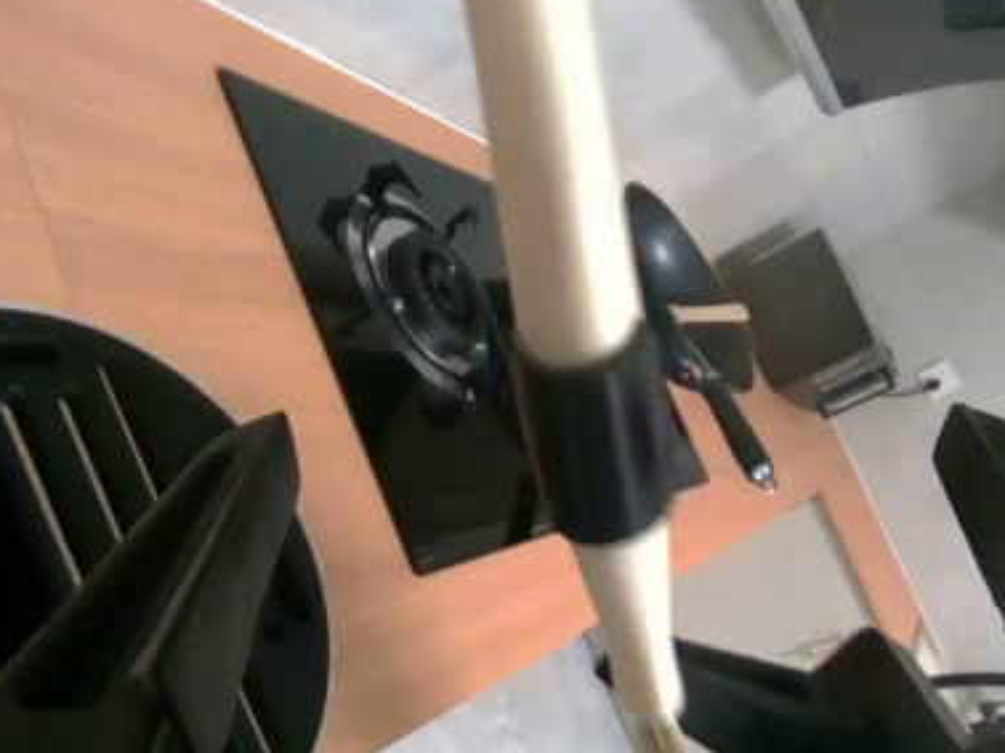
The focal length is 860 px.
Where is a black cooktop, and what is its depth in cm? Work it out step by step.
Pixel: (416, 352)
Edge pixels: (350, 122), (514, 541)
Apparent size = √((514 - 350)² + (541 - 122)²) = 450 px
True size ≈ 41.0 cm
Distance from the camera = focal length × true size / apparent size = 860 × 41.0 / 450 = 78.4 cm
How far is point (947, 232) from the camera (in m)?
2.23
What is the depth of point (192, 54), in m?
0.63
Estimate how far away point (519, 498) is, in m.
0.78
